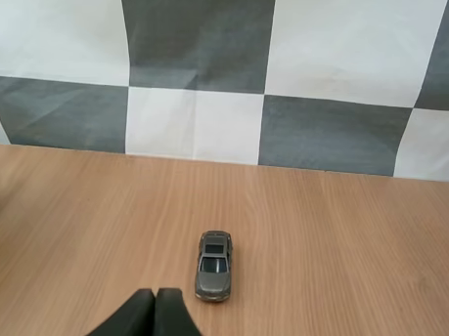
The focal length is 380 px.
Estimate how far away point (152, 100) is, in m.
0.436
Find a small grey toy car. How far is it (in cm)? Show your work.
Pixel: (212, 287)
Edge pixels: (197, 265), (231, 266)
Apparent size = √((231 - 197)² + (266 - 265)²) = 34 px
Real size ≈ 2.5 cm
Depth = focal length · real size / apparent size = 380 · 2.5 / 34 = 27.9 cm
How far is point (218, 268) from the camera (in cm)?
27.8
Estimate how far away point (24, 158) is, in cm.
43.2
